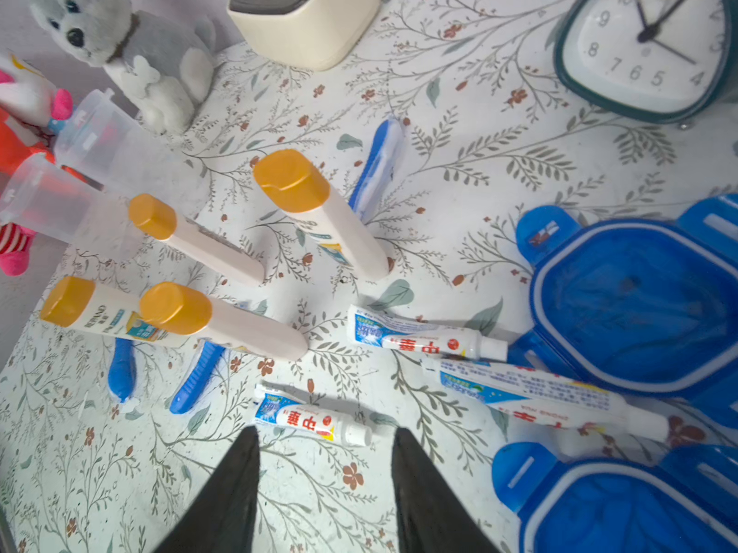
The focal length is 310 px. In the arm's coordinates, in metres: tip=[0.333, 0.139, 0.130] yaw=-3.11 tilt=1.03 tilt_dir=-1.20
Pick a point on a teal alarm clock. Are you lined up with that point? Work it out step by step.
Teal alarm clock: pixel (653, 58)
Spot straight below the gripper: (422, 444)
Gap right in the image ≈ 0.155 m
Gap up in the image ≈ 0.171 m
Image right, in the arm's axes = (cos(yaw), sin(yaw)) = (cos(-3.11), sin(-3.11)) = (-1.000, -0.032)
Image up, in the arm's axes = (-sin(yaw), cos(yaw)) = (0.032, -1.000)
Move = gap right × image right + gap up × image up = 0.155 × (-1.000, -0.032) + 0.171 × (0.032, -1.000) = (-0.150, -0.176) m
Goal = tip + move = (0.333, 0.139) + (-0.150, -0.176) = (0.183, -0.037) m
Distance to move = √((-0.150)² + (-0.176)²) = 0.231 m
Lined up (within 0.02 m)? 0.231 ≥ 0.02, so no
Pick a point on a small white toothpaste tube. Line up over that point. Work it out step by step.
Small white toothpaste tube: pixel (545, 398)
Spot straight below the gripper: (422, 444)
Gap right in the image ≈ 0.068 m
Gap up in the image ≈ 0.020 m
Image right, in the arm's axes = (cos(yaw), sin(yaw)) = (cos(-3.11), sin(-3.11)) = (-1.000, -0.032)
Image up, in the arm's axes = (-sin(yaw), cos(yaw)) = (0.032, -1.000)
Move = gap right × image right + gap up × image up = 0.068 × (-1.000, -0.032) + 0.020 × (0.032, -1.000) = (-0.067, -0.022) m
Goal = tip + move = (0.333, 0.139) + (-0.067, -0.022) = (0.266, 0.117) m
Distance to move = √((-0.067)² + (-0.022)²) = 0.071 m
Lined up to begin with (within 0.02 m)? 0.071 ≥ 0.02, so no
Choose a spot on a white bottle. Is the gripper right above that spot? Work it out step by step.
White bottle: pixel (293, 183)
Spot straight below the gripper: (422, 444)
Gap right in the image ≈ -0.016 m
Gap up in the image ≈ 0.103 m
Image right, in the arm's axes = (cos(yaw), sin(yaw)) = (cos(-3.11), sin(-3.11)) = (-1.000, -0.032)
Image up, in the arm's axes = (-sin(yaw), cos(yaw)) = (0.032, -1.000)
Move = gap right × image right + gap up × image up = -0.016 × (-1.000, -0.032) + 0.103 × (0.032, -1.000) = (0.019, -0.102) m
Goal = tip + move = (0.333, 0.139) + (0.019, -0.102) = (0.352, 0.037) m
Distance to move = √(0.019² + (-0.102)²) = 0.104 m
Lined up (within 0.02 m)? 0.104 ≥ 0.02, so no
